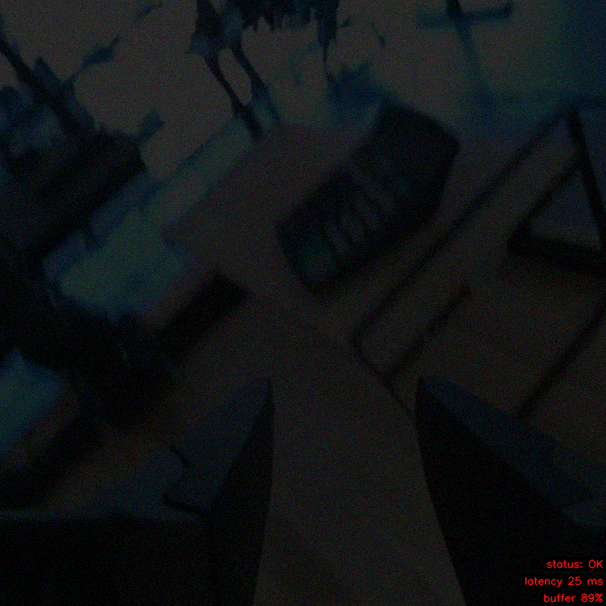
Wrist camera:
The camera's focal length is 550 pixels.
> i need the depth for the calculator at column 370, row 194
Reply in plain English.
The calculator at column 370, row 194 sits 390 millimetres from the camera.
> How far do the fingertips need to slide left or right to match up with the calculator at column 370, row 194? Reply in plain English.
Seen from the wrist camera, the calculator at column 370, row 194 is offset from the fingertips by 38 millimetres to the right.
